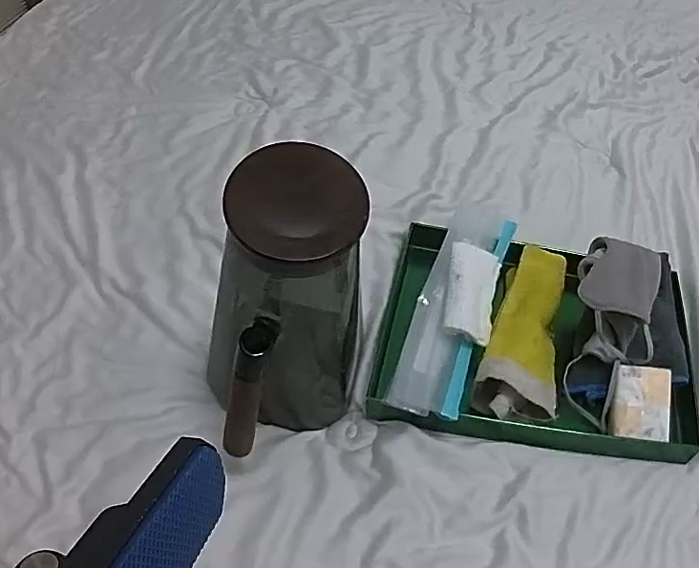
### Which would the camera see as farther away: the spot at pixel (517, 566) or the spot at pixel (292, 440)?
The spot at pixel (292, 440)

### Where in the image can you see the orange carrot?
No orange carrot visible

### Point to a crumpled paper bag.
Crumpled paper bag not visible

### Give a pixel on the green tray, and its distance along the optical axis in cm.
(531, 432), 45 centimeters

